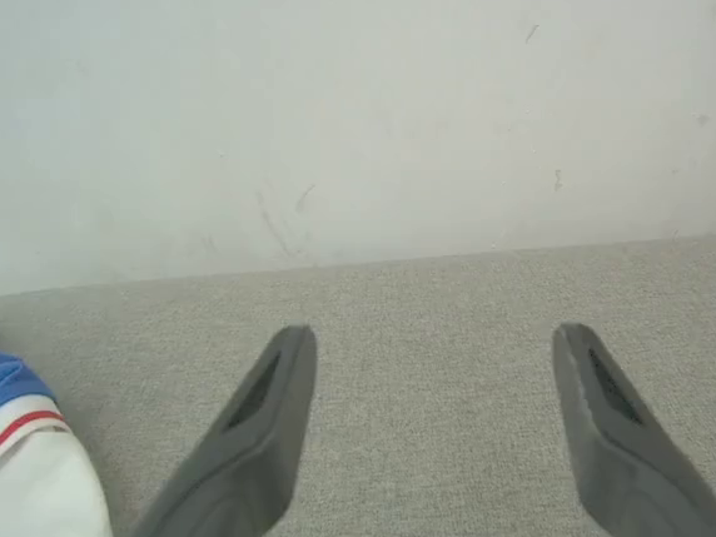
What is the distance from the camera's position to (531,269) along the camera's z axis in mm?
404

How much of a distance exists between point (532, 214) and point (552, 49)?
150 mm

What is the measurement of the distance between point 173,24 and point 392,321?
289 mm

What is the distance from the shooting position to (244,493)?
0.260 ft

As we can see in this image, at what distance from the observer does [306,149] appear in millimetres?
535

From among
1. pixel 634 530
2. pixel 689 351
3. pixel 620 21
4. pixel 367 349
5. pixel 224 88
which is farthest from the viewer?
pixel 224 88

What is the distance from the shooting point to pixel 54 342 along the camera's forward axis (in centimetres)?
40.7

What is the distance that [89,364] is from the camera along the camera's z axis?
1.240 ft

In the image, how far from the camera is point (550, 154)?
20.45 inches

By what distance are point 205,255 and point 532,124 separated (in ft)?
1.048

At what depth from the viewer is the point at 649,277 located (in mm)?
373

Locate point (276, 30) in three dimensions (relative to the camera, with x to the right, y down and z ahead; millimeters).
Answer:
(-61, -179, 479)

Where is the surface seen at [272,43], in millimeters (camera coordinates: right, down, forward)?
(-64, -171, 485)

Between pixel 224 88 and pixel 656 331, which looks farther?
pixel 224 88

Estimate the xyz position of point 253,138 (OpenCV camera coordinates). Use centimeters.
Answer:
(-8.5, -10.7, 53.2)

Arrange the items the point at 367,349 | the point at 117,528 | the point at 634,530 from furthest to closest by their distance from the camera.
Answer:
1. the point at 367,349
2. the point at 117,528
3. the point at 634,530

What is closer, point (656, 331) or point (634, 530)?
point (634, 530)

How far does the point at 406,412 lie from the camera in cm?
29.4

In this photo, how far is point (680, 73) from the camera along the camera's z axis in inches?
18.43

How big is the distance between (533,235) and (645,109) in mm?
149

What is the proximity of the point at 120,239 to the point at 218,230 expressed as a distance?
0.089 metres

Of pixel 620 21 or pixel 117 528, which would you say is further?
pixel 620 21

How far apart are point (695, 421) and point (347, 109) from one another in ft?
1.175
